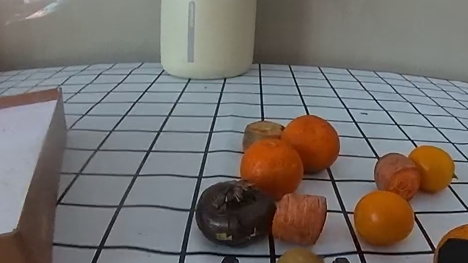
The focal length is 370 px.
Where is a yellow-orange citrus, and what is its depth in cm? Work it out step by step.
Position in the image: (433, 167)
Endpoints: (426, 145), (442, 190)
Apparent size = sqrt((442 - 426)^2 + (190 - 145)^2) = 48 px
Real size ≈ 3.4 cm
Distance from the camera = focal length * real size / apparent size = 370 * 3.4 / 48 = 26.2 cm
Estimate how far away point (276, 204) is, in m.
0.196
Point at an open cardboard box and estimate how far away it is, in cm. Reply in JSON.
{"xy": [38, 192], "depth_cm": 16.3}
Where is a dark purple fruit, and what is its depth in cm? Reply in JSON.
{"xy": [233, 218], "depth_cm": 18.4}
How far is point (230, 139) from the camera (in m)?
0.314
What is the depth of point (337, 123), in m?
0.365
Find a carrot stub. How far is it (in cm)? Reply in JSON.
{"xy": [300, 217], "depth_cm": 18.7}
